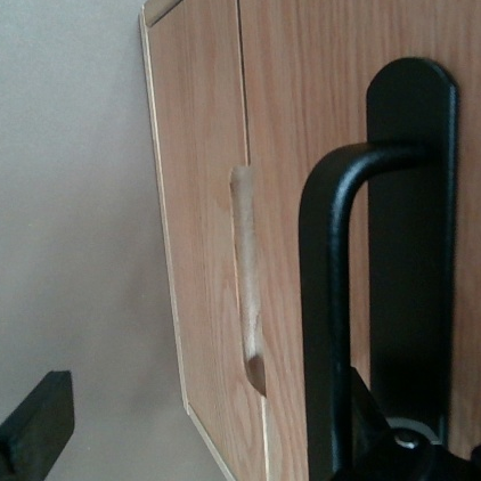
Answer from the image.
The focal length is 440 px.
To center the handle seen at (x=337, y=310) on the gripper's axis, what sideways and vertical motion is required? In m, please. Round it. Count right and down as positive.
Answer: [0.04, -0.04]
